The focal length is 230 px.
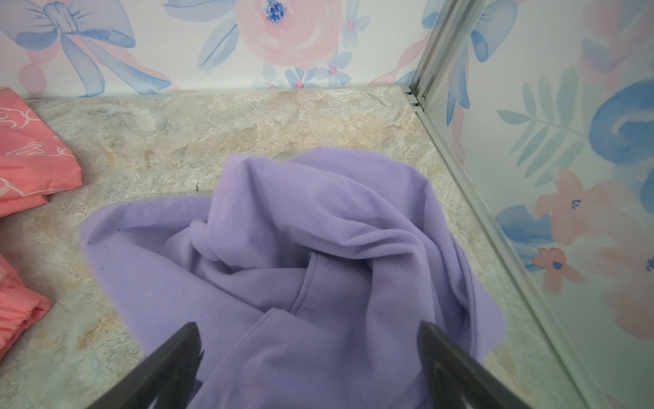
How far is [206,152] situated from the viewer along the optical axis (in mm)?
282

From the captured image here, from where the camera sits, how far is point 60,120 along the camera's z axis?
291 millimetres

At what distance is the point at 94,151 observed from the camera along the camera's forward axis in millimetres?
270

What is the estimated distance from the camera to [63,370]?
169 mm

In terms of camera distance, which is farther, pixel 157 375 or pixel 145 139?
pixel 145 139

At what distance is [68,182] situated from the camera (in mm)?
230

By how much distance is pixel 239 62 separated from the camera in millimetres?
343

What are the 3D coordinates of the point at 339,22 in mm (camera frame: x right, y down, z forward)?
(42, -242, 324)

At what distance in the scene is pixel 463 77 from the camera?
34.7 centimetres

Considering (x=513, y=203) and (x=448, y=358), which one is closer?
(x=448, y=358)

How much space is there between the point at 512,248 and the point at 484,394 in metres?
0.33

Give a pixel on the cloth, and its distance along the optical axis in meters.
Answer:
(319, 247), 0.154 meters

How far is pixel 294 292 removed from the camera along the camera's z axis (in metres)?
0.15

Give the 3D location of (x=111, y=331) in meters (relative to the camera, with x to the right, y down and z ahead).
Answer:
(-0.160, 0.095, 0.184)

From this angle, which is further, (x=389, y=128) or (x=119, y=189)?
(x=389, y=128)

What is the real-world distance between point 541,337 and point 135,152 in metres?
0.45

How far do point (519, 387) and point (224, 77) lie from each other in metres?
0.47

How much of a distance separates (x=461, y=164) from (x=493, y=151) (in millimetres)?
56
